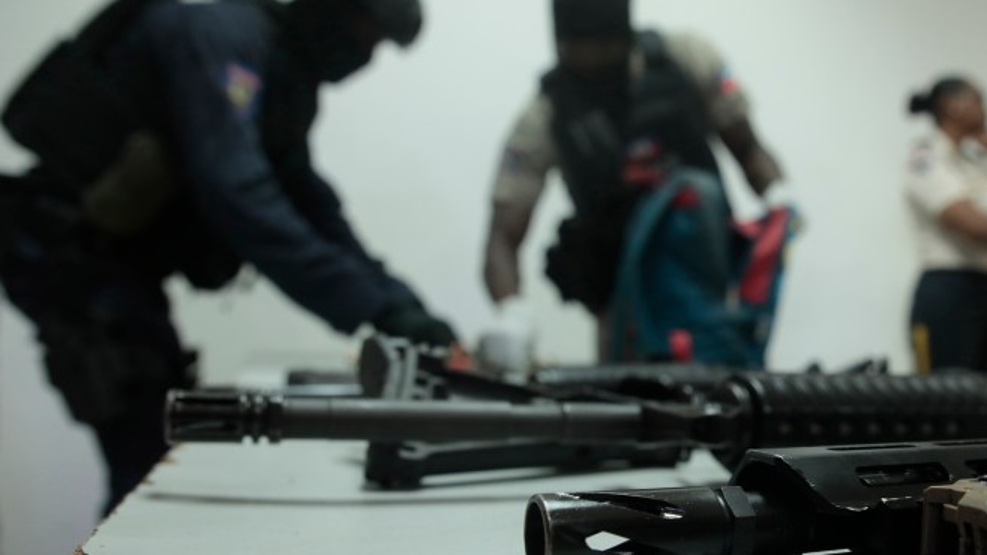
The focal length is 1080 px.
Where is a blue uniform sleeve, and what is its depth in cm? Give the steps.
Position in the image: (252, 179)
Edges: (168, 11), (354, 329)
Span in pixels = √((354 - 168)² + (329 - 11)²) = 368 px
True span ≈ 57.7 cm
Distance = focal length · true span / span in pixels = 1080 · 57.7 / 368 = 169.3 cm
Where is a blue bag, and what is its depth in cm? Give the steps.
Position in the image: (698, 276)
Edges: (666, 359), (719, 180)
Span in pixels = √((719 - 666)² + (359 - 180)²) = 187 px
True span ≈ 36.3 cm
Distance = focal length · true span / span in pixels = 1080 · 36.3 / 187 = 209.6 cm
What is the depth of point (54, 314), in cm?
170.6
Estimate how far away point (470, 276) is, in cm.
250.1
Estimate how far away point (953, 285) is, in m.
2.284
